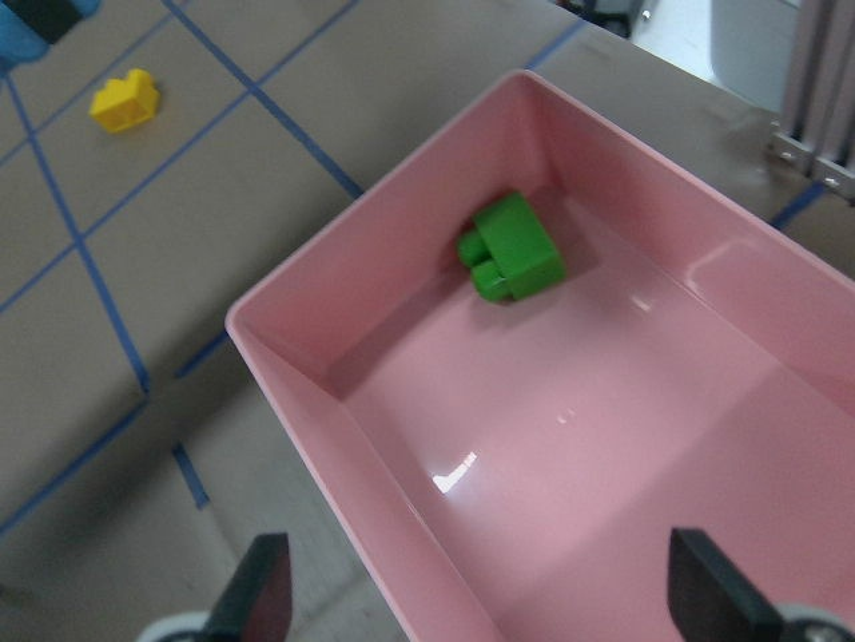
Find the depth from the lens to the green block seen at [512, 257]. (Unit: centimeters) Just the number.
40.9
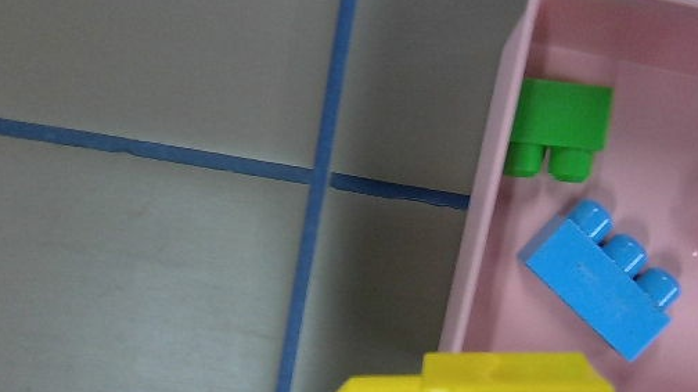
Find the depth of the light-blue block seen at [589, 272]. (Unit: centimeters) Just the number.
39.6
